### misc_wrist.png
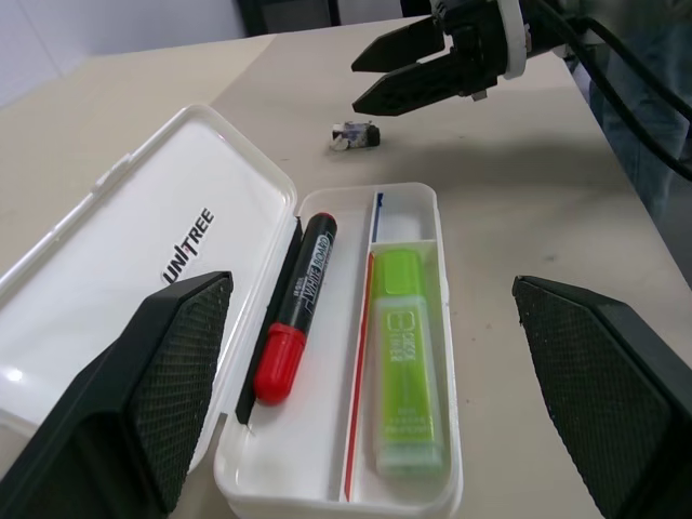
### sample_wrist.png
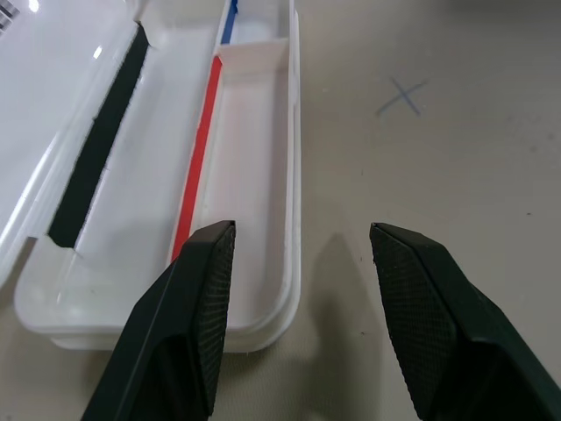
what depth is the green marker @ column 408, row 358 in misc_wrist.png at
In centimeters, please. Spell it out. eighteen centimetres
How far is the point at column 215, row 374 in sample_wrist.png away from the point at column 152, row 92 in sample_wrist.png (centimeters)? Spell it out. fifteen centimetres
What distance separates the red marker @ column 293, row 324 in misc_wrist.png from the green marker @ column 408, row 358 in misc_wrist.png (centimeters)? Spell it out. five centimetres
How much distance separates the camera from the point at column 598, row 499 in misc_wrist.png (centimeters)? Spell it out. seven centimetres
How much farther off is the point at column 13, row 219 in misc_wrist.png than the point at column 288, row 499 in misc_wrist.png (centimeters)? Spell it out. twenty-one centimetres
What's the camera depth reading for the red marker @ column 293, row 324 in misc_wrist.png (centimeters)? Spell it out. twenty centimetres
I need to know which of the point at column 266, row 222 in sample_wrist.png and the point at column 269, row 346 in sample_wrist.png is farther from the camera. the point at column 266, row 222 in sample_wrist.png
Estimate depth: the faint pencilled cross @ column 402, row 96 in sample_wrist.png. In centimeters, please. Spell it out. sixteen centimetres
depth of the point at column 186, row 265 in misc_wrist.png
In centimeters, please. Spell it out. eighteen centimetres
